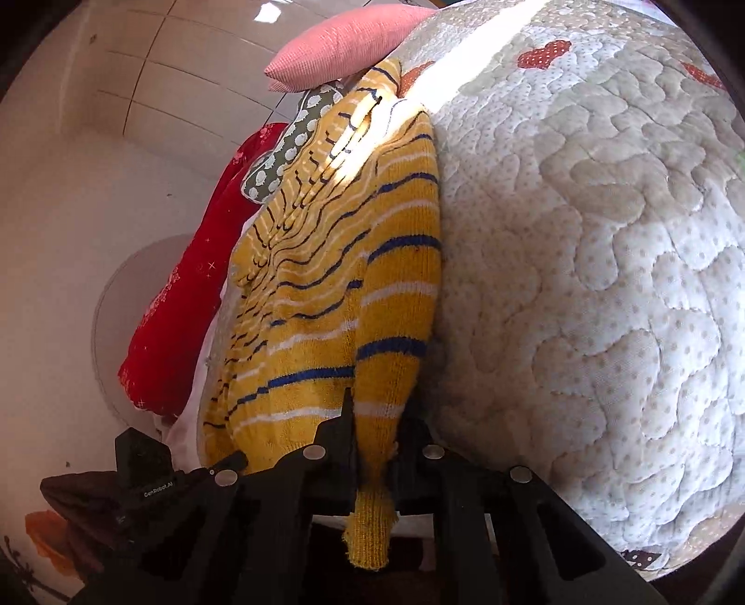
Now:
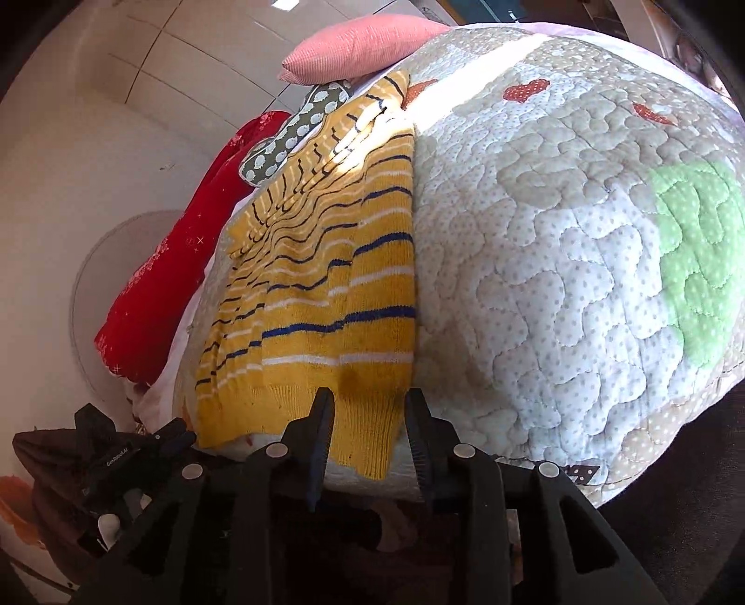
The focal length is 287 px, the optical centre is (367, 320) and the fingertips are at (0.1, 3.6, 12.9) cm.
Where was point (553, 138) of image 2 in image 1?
[602, 111]
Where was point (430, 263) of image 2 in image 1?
[461, 316]
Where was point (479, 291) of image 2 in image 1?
[536, 364]
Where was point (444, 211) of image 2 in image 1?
[471, 228]
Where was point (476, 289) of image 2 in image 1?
[531, 361]
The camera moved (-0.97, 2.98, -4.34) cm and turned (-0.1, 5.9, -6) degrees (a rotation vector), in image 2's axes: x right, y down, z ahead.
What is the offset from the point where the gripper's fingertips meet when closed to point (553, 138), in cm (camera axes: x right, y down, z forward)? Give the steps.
In image 1: (602, 111)
Lens distortion: too large to triangulate
Estimated depth ≈ 11.5 cm
Right of the camera ≈ 10.9 cm
Down from the camera ≈ -10.6 cm
Offset = (right, down, depth) - fingertips = (10.9, -10.6, 11.5) - (0.1, 3.6, 12.9) = (10.8, -14.2, -1.4) cm
If I closed now, would that point be between the fingertips? no
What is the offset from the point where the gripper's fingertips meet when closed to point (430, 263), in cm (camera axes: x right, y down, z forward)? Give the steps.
In image 1: (461, 316)
Lens distortion: small
Without the rotation = (461, 316) rotated by (0.1, -5.9, 6) degrees = (429, 324)
Disparity in y = 324 - 263 = 61 px
Pixels from centre = 324 - 320 = 4 px
Depth = (focal length * move down - pixels from centre * move ahead) / disparity = (287 * 2.98 - 4 * (-4.34)) / 61 = (855.26 - (-17.36)) / 61 = 872.62 / 61 = 14.3 cm
Right of the camera ≈ 3.3 cm
Down from the camera ≈ -2.9 cm
Offset = (right, down, depth) - fingertips = (3.3, -2.9, 14.3) - (0.1, 3.6, 12.9) = (3.2, -6.5, 1.4) cm
If I closed now, would that point be between the fingertips? no
